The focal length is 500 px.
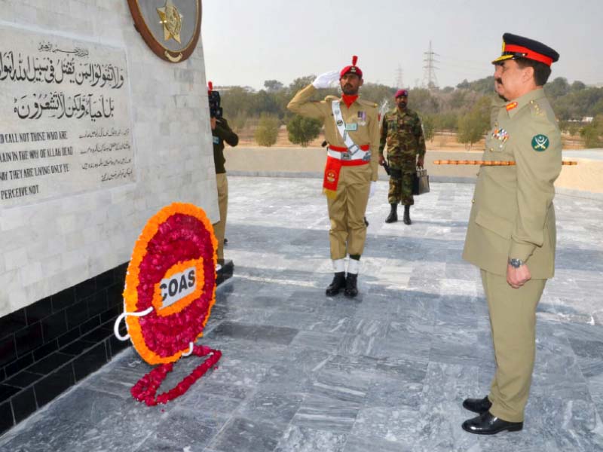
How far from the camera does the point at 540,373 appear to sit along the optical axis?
3.19 meters

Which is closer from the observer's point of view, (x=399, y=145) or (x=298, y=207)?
(x=399, y=145)

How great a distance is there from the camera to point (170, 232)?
2883 mm

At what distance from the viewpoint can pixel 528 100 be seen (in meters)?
2.31

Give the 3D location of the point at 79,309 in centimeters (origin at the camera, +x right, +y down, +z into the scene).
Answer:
(-147, 56, 332)

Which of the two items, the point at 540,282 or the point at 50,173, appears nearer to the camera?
the point at 540,282

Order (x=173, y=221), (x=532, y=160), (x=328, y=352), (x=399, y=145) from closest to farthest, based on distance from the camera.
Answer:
1. (x=532, y=160)
2. (x=173, y=221)
3. (x=328, y=352)
4. (x=399, y=145)

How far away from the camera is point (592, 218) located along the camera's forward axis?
7.97 meters

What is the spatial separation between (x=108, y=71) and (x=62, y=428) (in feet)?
7.39

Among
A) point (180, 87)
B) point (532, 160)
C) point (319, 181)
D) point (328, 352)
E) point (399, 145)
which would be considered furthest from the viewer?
point (319, 181)

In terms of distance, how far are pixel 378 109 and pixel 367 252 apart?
6.54 feet

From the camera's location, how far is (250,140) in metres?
34.1

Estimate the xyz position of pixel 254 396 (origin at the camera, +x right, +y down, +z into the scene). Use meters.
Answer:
(-0.28, 1.00, 2.94)

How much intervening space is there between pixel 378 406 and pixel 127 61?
2873 mm

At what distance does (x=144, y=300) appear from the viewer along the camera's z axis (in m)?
2.74

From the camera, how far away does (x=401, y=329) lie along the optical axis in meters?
3.86

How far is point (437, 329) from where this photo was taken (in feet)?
12.6

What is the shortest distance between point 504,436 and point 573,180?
917 centimetres

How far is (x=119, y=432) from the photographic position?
2619mm

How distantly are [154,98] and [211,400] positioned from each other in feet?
7.72

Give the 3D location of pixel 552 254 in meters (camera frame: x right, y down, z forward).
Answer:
(1.21, 0.14, 2.41)

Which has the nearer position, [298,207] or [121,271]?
[121,271]

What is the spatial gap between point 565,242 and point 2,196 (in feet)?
20.8
